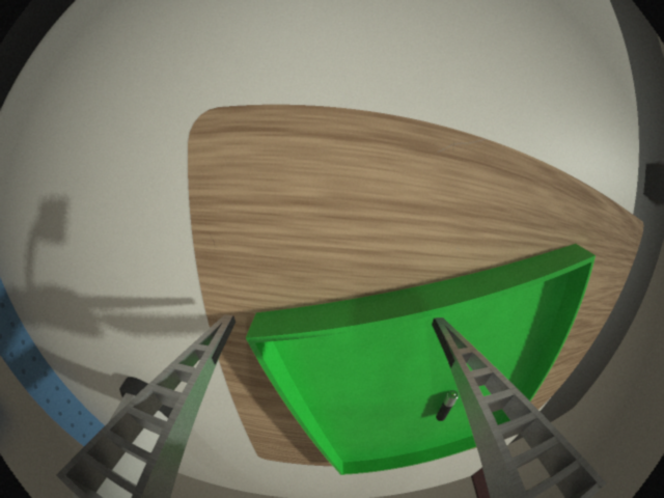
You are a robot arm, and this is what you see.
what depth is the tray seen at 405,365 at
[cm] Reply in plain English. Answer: The tray seen at 405,365 has a depth from the camera of 15.3 centimeters.
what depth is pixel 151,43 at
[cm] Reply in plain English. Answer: Pixel 151,43 has a depth from the camera of 7.3 centimeters.
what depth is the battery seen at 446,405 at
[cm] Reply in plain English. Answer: The battery seen at 446,405 has a depth from the camera of 16.6 centimeters.
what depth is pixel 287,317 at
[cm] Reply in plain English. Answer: Pixel 287,317 has a depth from the camera of 12.8 centimeters.
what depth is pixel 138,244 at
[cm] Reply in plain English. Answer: Pixel 138,244 has a depth from the camera of 12.2 centimeters.
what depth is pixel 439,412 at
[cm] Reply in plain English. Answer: Pixel 439,412 has a depth from the camera of 17.7 centimeters.
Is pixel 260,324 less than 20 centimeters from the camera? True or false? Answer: true
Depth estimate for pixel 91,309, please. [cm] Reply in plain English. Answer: The estimated depth of pixel 91,309 from the camera is 15.0 centimeters.
